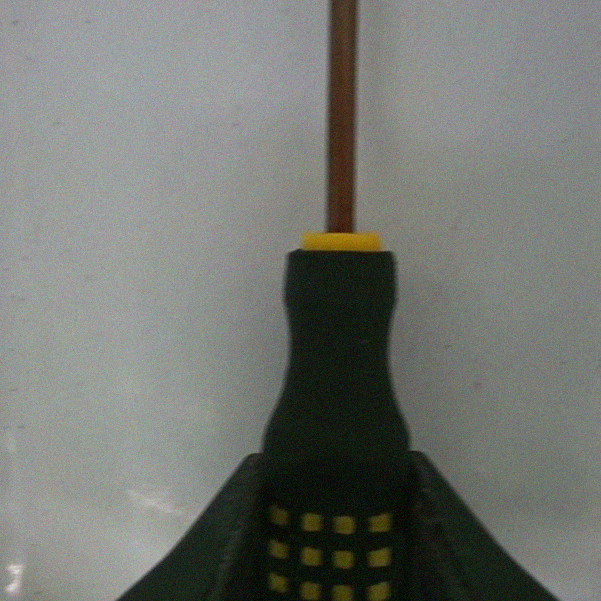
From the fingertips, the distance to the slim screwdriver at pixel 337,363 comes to 3 cm.
